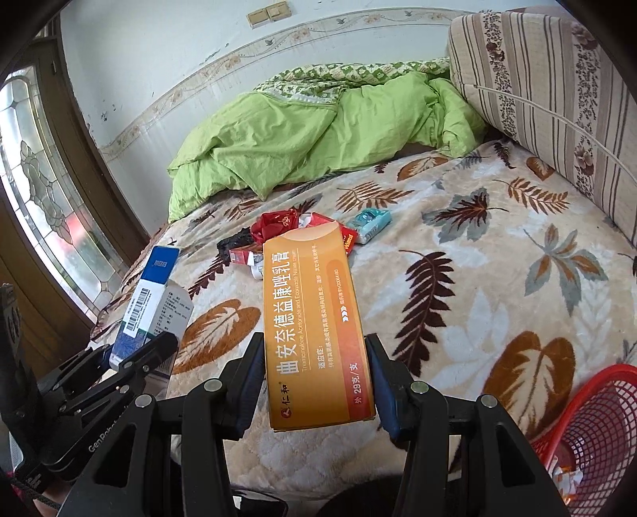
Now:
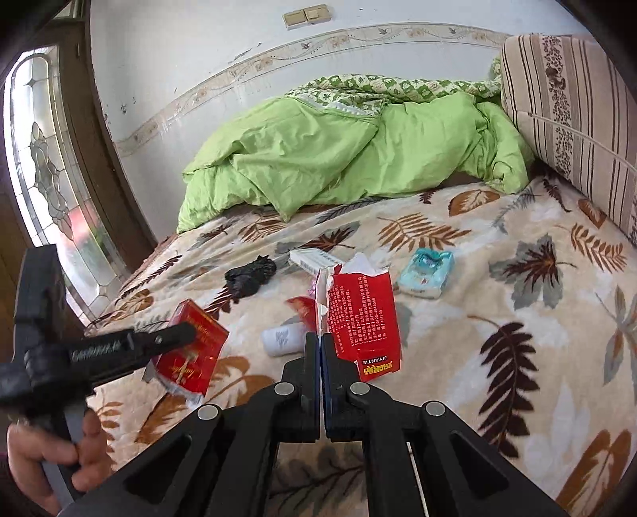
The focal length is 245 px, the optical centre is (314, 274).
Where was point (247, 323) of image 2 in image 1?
[237, 276]
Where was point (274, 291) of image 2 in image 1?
hidden
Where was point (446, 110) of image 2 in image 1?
[397, 90]
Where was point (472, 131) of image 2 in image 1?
[422, 106]
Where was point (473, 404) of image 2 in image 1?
[398, 306]
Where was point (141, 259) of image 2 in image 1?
[137, 251]
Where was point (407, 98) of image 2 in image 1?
[364, 82]
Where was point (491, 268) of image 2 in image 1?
[424, 216]
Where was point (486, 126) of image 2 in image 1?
[437, 100]
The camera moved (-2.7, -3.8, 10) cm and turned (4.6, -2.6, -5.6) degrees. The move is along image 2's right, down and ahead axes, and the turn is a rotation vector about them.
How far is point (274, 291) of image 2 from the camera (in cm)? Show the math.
In image 1: hidden, so can't triangulate
Depth by eye ~ 35.0 cm
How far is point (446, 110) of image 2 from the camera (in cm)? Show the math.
In image 1: (397, 90)
Lens distortion: too large to triangulate
Depth by eye ~ 45.4 cm
